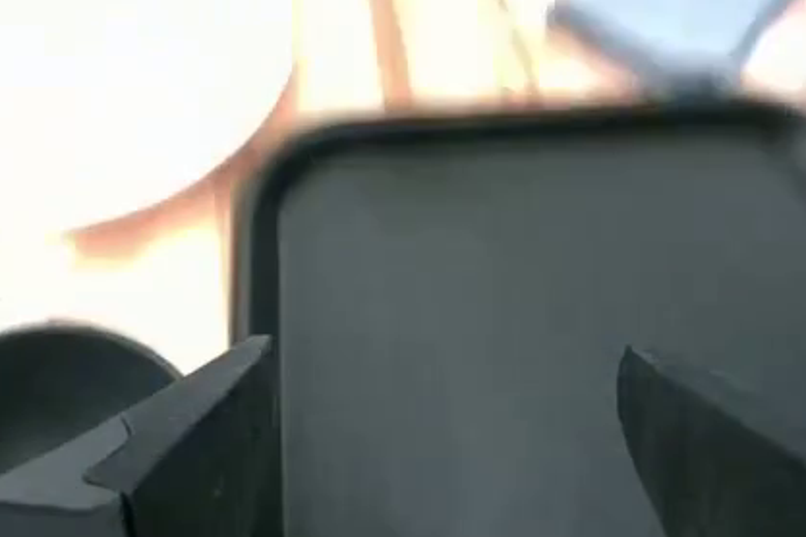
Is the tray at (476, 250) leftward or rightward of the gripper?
right

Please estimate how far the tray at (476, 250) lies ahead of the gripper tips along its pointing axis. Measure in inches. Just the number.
10

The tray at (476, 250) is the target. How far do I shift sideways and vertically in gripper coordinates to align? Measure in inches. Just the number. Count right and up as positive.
(2, -3)

